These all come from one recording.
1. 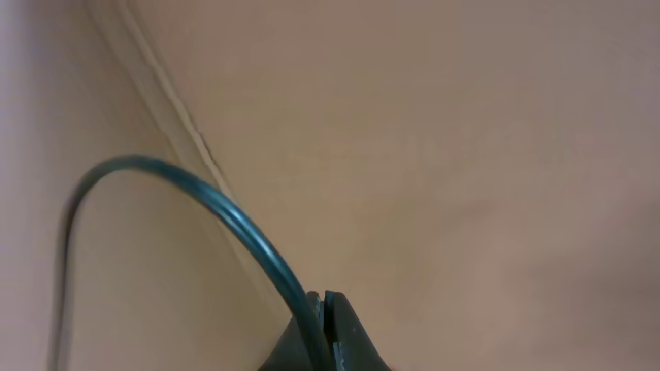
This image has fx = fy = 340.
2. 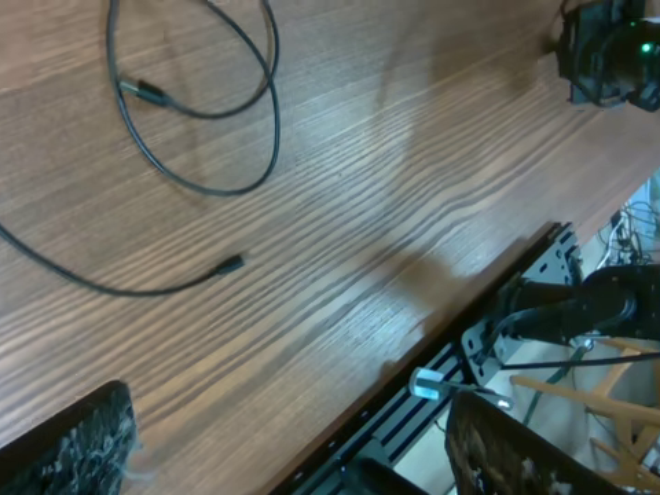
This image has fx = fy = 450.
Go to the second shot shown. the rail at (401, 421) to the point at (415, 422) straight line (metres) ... 0.018
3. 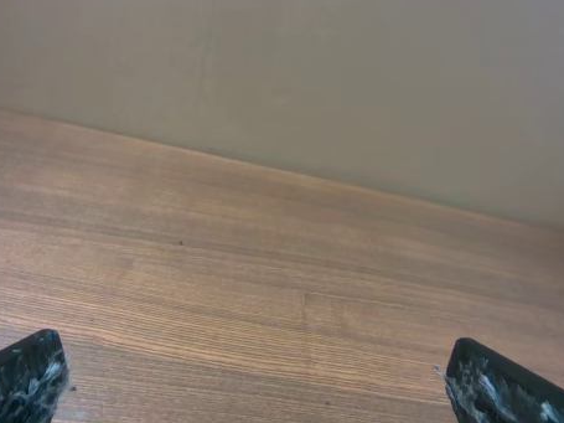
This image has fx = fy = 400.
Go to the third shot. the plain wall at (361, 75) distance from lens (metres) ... 0.579
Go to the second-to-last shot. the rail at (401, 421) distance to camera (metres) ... 0.422
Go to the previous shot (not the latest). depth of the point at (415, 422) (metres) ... 0.432
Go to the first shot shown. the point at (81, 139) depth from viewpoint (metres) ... 0.400
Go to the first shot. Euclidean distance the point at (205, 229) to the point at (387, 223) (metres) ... 0.319
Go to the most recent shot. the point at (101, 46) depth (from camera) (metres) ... 0.544
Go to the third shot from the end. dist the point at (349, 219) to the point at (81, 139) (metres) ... 0.337
